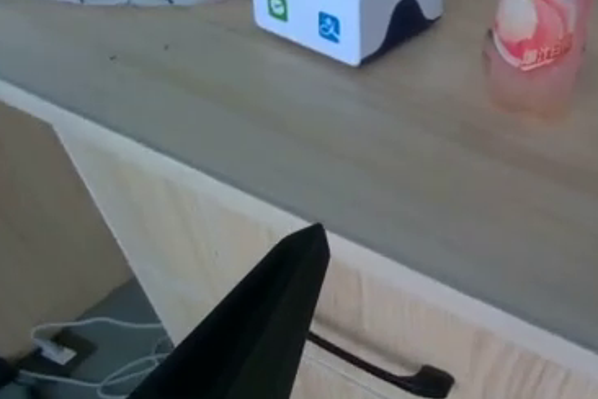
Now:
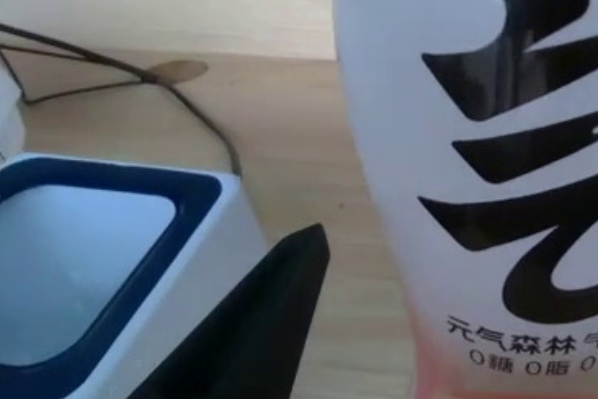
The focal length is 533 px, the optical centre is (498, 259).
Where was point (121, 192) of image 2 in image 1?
out of view
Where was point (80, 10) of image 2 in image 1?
out of view
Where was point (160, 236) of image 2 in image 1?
out of view
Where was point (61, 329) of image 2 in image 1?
out of view
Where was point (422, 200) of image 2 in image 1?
out of view
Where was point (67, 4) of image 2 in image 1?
out of view
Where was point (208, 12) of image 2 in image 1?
out of view
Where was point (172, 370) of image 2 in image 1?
on the gripper
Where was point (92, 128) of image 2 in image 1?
out of view
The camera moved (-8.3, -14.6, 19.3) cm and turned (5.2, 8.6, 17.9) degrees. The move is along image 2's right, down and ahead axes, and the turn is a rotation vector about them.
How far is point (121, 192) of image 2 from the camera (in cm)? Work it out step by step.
Match in image 1: out of view, so can't triangulate
Estimated depth ≈ 18.5 cm
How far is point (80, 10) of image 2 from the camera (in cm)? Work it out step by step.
Match in image 1: out of view, so can't triangulate
Estimated depth ≈ 40.9 cm
